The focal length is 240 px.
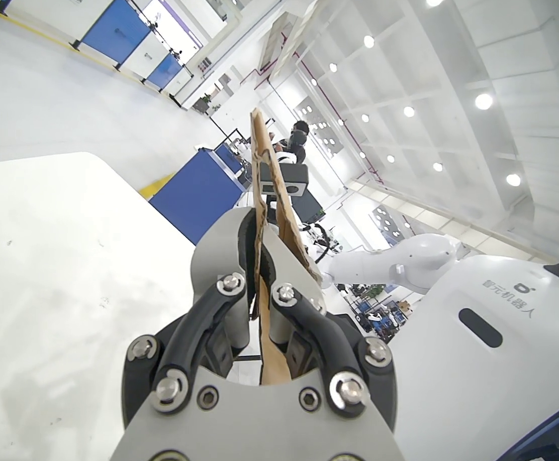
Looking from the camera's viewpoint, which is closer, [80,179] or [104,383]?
[104,383]

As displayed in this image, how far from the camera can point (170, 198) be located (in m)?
1.552

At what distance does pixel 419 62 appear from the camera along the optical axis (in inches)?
188.44

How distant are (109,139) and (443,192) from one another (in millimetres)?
7327

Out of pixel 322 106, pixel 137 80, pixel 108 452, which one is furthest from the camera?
pixel 322 106

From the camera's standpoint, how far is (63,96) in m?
1.978

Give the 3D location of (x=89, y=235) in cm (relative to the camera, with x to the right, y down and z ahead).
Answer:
(-38.8, 1.0, 45.0)

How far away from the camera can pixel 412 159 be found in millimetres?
6683

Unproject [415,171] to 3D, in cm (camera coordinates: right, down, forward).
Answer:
(374.5, -162.5, 686.7)

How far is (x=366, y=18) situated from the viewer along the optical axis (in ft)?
16.391

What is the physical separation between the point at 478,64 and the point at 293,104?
455.4 centimetres

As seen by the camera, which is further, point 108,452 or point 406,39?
point 406,39

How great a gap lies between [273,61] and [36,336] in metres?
8.887

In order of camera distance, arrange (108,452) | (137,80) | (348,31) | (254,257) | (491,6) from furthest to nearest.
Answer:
(348,31) → (137,80) → (491,6) → (108,452) → (254,257)

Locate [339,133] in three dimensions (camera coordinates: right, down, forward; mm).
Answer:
(1875, -3069, 7745)

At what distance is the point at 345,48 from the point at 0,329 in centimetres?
769.3

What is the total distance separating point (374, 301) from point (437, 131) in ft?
15.747

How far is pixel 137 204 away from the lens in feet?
2.198

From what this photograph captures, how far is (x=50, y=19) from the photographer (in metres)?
2.306

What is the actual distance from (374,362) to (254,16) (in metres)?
7.148

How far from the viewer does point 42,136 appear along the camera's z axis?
146.6 centimetres

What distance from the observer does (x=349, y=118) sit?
25.011 ft
